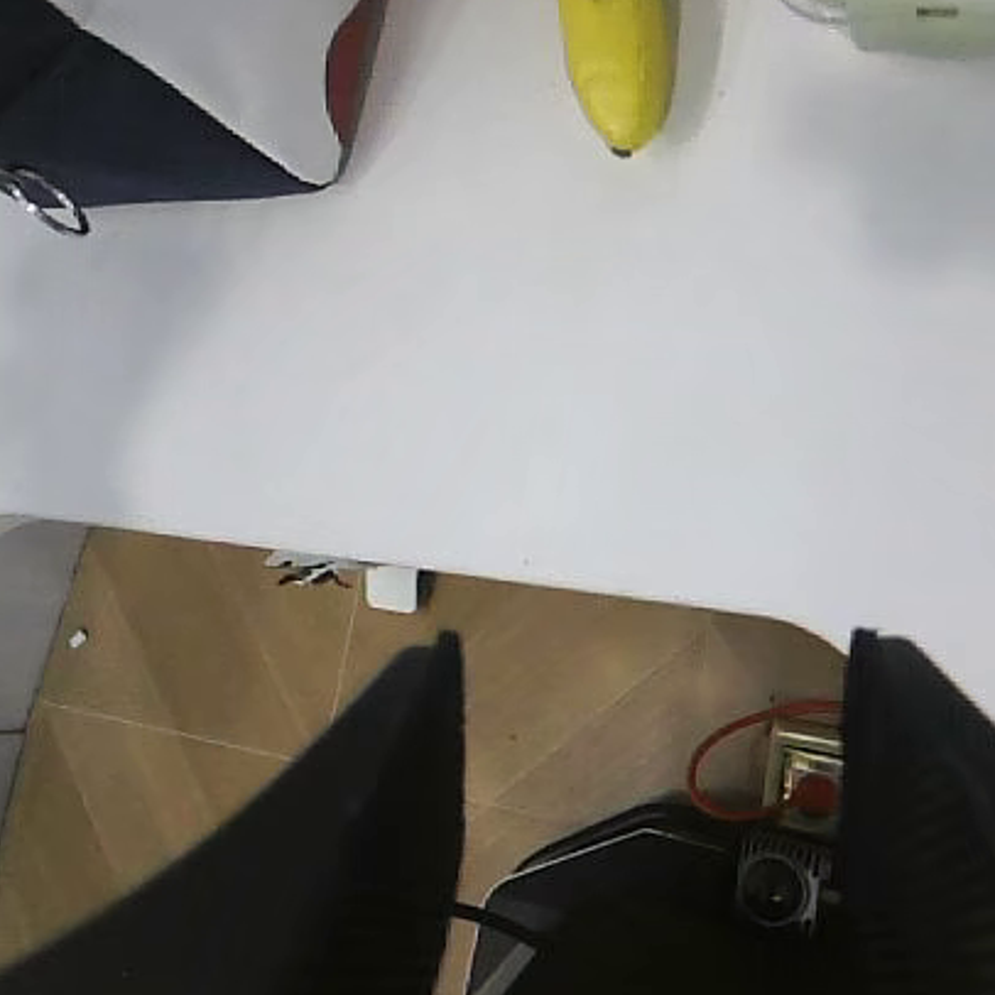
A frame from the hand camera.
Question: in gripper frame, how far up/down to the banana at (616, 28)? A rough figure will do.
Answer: up: 0.04 m

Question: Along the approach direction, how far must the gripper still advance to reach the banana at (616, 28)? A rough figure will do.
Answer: 0.27 m

